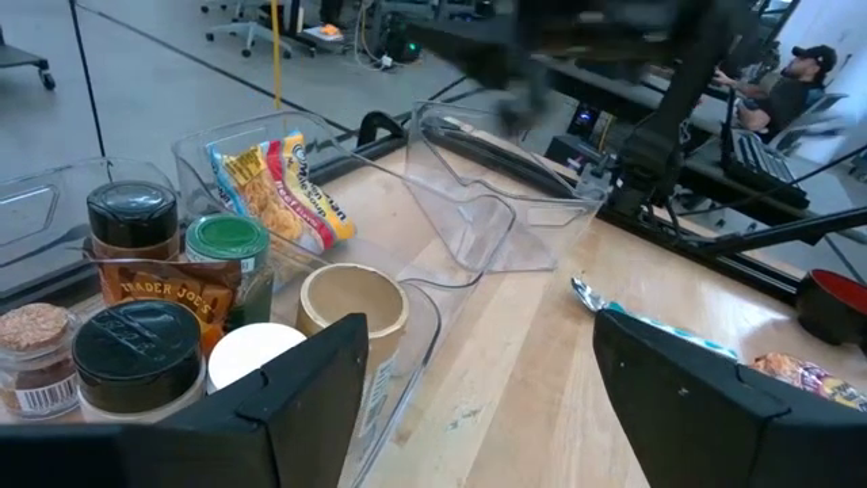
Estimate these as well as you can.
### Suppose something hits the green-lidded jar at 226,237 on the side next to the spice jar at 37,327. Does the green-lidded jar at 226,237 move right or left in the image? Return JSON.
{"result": "right"}

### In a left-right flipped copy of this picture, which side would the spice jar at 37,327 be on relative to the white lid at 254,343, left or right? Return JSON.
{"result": "right"}

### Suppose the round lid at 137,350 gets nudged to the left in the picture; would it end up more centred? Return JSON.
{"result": "no"}

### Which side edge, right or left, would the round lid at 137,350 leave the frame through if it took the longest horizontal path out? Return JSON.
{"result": "right"}

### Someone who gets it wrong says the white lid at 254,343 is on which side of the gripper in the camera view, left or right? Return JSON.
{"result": "right"}

